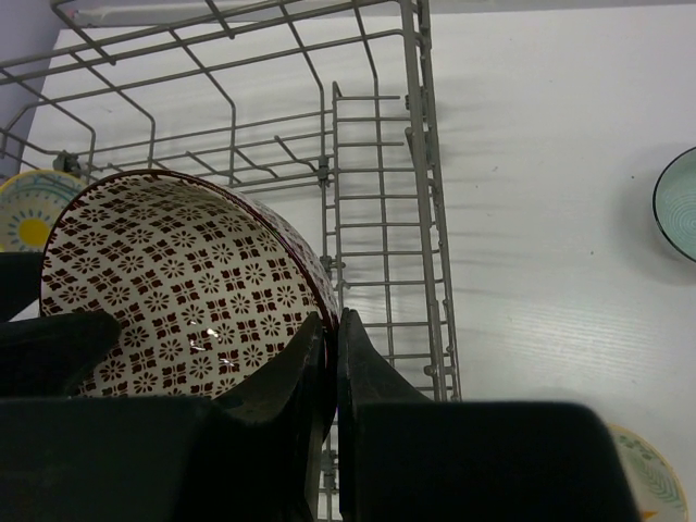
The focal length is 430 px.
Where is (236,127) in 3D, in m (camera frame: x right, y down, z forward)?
(-0.135, -0.162, 0.509)

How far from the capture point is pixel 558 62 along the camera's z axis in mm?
454

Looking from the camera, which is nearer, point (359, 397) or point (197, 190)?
point (359, 397)

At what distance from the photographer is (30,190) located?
1.479 ft

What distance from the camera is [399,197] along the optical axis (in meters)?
0.441

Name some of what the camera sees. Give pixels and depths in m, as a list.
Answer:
- rack (424,218): 0.208 m
- patterned bowl (185,283): 0.177 m

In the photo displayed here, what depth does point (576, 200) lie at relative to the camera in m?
0.420

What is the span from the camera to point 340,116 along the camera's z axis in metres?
0.482

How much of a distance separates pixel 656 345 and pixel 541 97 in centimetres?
26.8

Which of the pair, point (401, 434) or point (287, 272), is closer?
point (401, 434)

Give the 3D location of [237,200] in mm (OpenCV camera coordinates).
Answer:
(-34, -19, 129)

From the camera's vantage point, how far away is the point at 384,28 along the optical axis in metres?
0.505

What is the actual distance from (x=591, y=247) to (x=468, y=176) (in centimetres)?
13.7

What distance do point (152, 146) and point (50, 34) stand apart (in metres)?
0.317

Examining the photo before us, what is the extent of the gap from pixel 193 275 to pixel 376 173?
312 mm

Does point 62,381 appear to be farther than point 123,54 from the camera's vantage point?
No

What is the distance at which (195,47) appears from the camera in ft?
1.835

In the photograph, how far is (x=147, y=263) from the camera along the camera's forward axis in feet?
0.557
